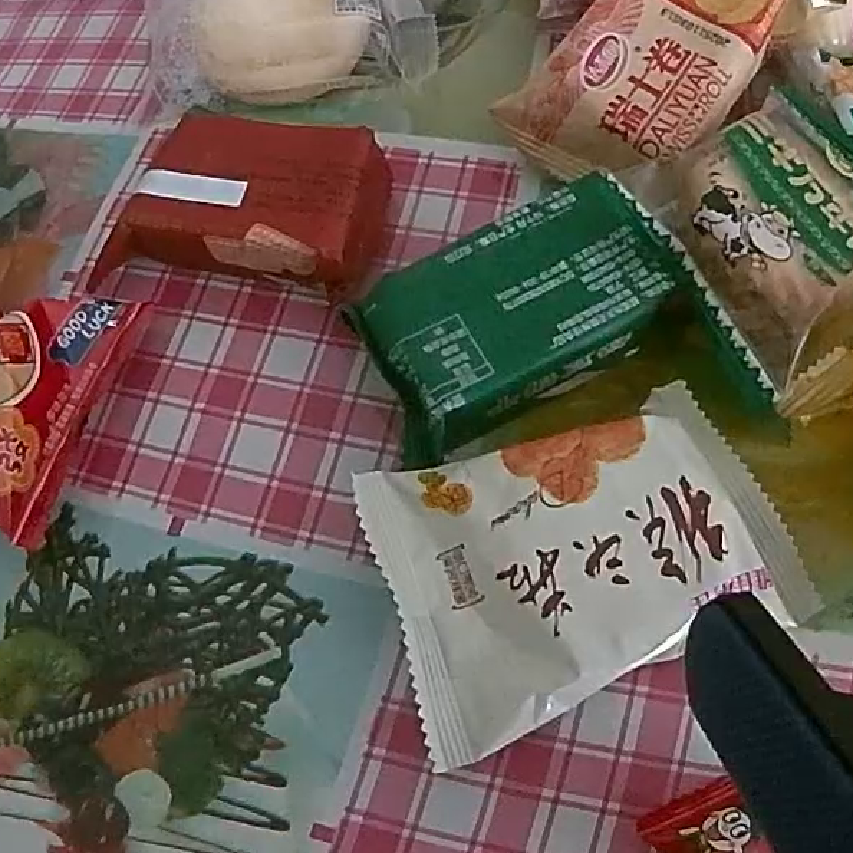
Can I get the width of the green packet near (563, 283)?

Approx. 4.1 centimeters.

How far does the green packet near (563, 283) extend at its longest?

Approx. 7.1 centimeters.

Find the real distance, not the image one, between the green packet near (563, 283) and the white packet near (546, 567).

Approx. 6.6 centimeters.

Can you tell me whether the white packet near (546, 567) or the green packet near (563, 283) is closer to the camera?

The white packet.

